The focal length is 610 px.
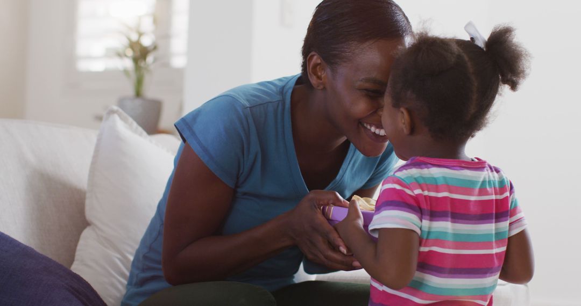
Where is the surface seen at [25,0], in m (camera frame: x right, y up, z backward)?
(-2.31, 1.33, -5.32)

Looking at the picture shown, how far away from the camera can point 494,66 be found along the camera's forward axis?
1022 millimetres

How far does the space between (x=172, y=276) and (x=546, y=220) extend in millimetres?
2358

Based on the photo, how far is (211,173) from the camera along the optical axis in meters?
1.22

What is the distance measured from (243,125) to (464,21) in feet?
7.43

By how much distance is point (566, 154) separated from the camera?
10.0 feet

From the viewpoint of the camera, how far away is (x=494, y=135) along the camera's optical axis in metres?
3.23

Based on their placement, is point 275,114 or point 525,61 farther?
point 275,114

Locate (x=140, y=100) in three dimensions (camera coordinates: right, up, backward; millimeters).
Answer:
(-935, 327, -3811)

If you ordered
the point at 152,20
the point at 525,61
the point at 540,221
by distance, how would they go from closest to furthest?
the point at 525,61
the point at 540,221
the point at 152,20

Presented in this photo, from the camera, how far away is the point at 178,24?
474cm

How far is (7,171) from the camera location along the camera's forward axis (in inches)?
55.4

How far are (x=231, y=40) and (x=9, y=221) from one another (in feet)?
3.81

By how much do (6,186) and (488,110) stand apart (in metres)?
1.06

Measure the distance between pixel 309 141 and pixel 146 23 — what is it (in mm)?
3775

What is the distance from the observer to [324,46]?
4.19ft

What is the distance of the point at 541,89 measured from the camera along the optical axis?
10.2ft

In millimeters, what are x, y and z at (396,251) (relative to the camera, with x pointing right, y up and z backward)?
(159, -148, -915)

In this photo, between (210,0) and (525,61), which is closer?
(525,61)

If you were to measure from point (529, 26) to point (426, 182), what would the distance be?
2.52m

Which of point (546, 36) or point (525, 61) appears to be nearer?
point (525, 61)

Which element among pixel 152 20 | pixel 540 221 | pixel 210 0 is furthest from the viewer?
pixel 152 20

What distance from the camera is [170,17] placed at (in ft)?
15.6
